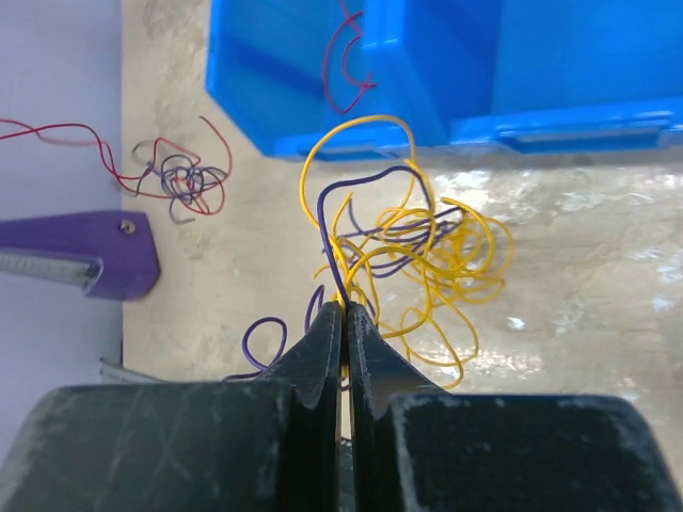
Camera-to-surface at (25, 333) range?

0.589 meters

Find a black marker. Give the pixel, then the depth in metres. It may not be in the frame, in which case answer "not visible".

not visible

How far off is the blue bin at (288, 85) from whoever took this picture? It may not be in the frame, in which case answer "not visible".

0.337 meters

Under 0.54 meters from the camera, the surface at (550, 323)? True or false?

True

